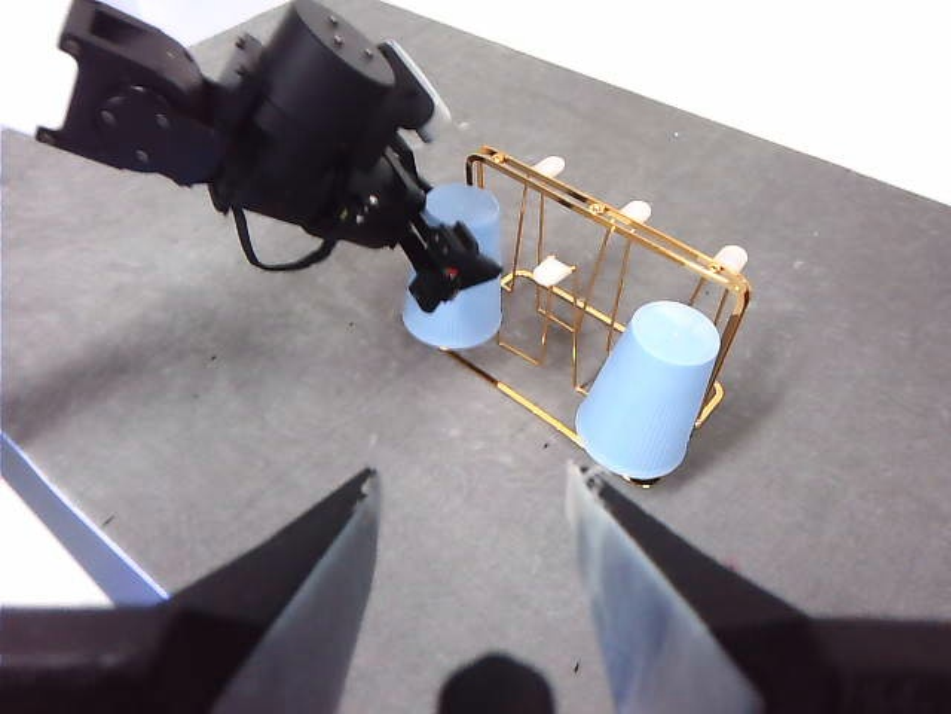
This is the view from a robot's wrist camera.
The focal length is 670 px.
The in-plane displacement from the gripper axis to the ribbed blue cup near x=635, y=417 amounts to 10 centimetres to the right and 12 centimetres down.
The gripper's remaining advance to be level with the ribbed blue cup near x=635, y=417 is 28 centimetres.
